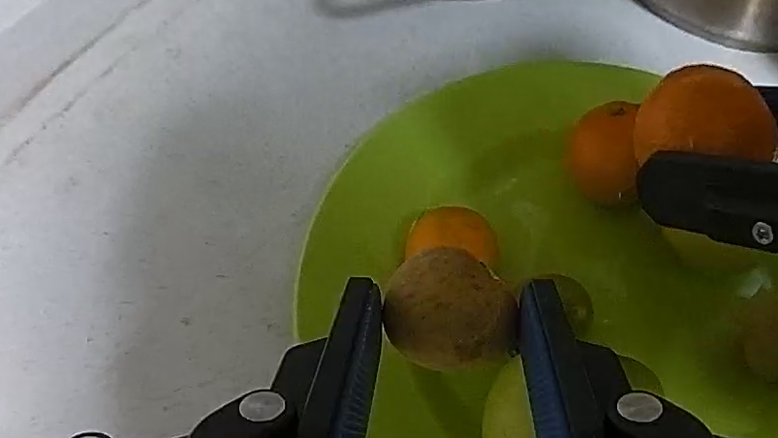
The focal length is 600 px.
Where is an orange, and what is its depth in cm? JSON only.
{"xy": [706, 109], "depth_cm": 13.6}
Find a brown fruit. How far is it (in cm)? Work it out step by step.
Pixel: (448, 315)
Opposite edges: (450, 248), (450, 369)
Apparent span = 369 - 248 = 121 px
Real span ≈ 2.5 cm
Distance from the camera = focal length · real span / apparent span = 600 · 2.5 / 121 = 12.4 cm
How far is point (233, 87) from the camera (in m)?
0.274
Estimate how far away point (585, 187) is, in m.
0.219
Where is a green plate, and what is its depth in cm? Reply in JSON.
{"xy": [481, 144], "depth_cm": 24.1}
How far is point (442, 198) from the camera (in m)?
0.226
